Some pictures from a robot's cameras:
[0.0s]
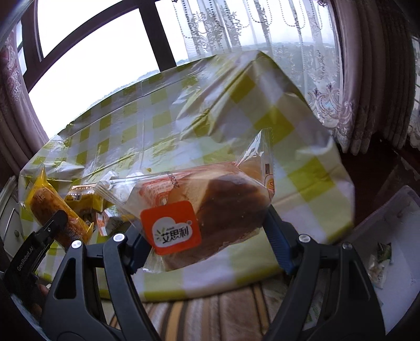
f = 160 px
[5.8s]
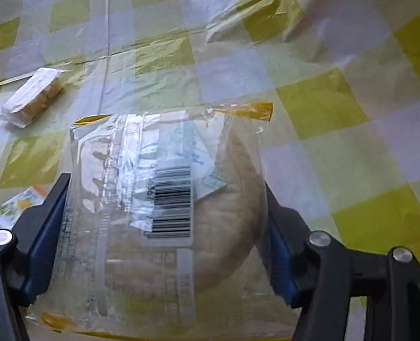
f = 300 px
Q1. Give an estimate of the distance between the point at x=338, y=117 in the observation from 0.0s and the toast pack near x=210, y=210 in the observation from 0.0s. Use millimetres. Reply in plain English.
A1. I'd say 1117mm.

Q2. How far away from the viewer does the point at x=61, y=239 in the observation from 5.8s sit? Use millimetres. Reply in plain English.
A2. It's roughly 87mm from the lens.

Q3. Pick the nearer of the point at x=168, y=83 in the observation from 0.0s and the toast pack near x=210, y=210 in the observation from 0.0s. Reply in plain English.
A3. The toast pack near x=210, y=210 in the observation from 0.0s.

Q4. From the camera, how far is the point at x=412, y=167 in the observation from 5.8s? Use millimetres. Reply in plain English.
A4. Roughly 165mm.

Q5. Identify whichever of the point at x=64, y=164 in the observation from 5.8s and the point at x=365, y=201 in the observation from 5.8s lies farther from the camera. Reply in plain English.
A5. The point at x=64, y=164 in the observation from 5.8s, I'd say.

